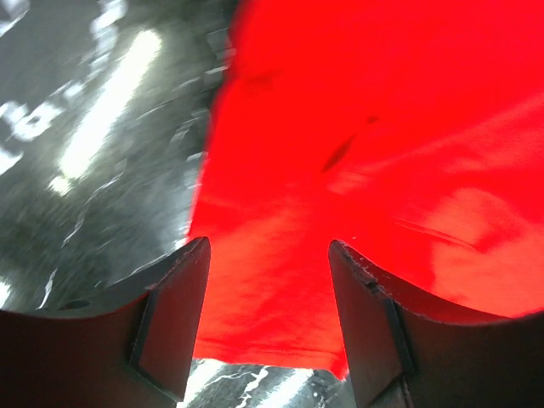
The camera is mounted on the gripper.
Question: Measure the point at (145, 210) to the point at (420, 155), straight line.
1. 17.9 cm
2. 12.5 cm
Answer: 1

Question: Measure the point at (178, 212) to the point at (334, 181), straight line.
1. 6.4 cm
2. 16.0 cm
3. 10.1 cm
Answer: 3

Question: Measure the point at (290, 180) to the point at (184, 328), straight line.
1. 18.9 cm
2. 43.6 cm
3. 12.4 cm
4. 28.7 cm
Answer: 3

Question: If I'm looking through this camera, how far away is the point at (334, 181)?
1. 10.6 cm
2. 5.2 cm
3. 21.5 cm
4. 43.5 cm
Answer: 3

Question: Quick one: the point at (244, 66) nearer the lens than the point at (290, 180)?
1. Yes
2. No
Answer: 1

